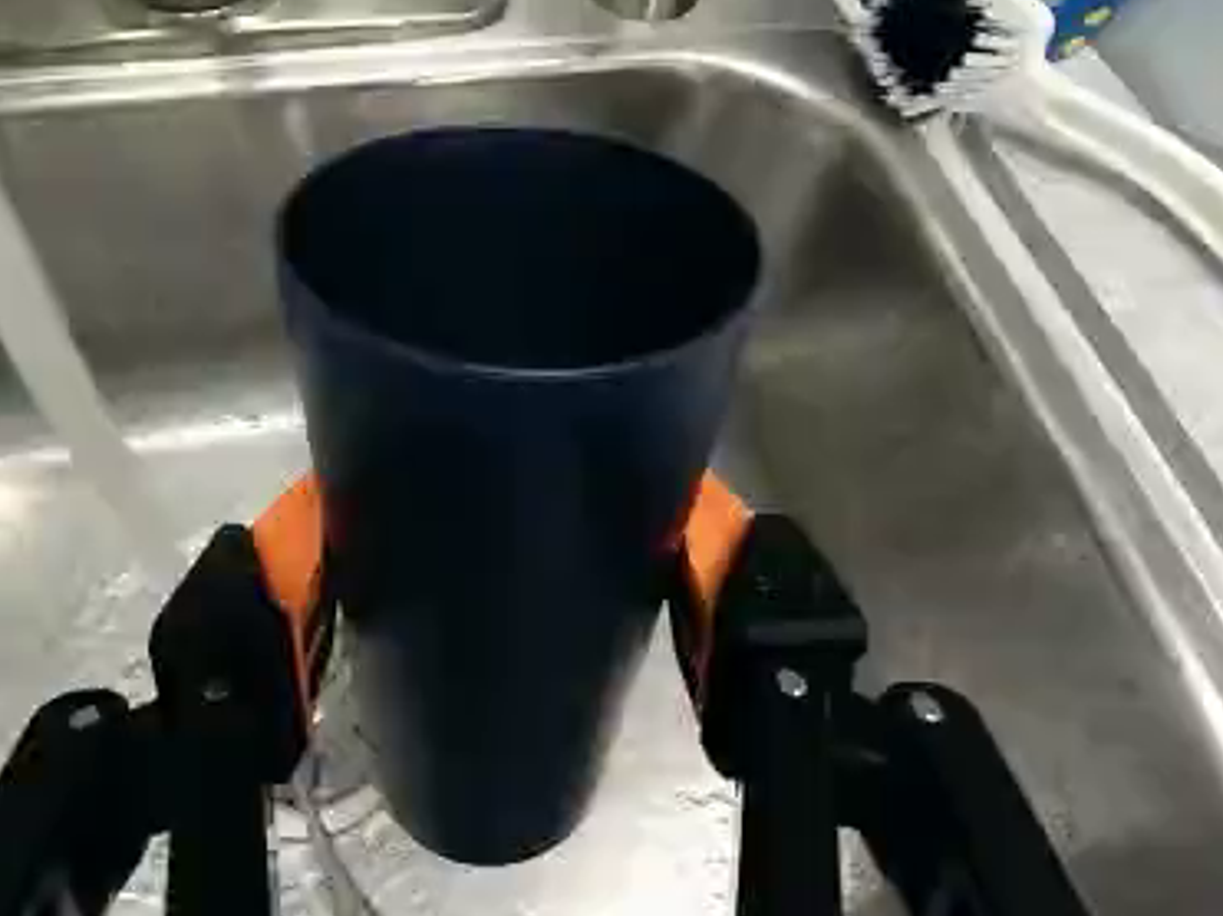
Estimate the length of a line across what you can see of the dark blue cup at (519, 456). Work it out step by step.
Physical size ≈ 17.5 cm
Edge pixels: (519, 130), (519, 858)
Size in the image = 858 − 130 = 728 px
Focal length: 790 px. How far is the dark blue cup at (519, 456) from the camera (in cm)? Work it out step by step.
Depth = focal length × physical size ÷ size in the image = 790 × 17.5 ÷ 728 = 19.0 cm
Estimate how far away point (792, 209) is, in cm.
35.8
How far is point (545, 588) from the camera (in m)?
0.13
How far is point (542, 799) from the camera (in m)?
0.18
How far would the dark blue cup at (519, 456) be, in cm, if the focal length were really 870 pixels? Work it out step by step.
Depth = focal length × physical size ÷ size in the image = 870 × 17.5 ÷ 728 = 20.9 cm
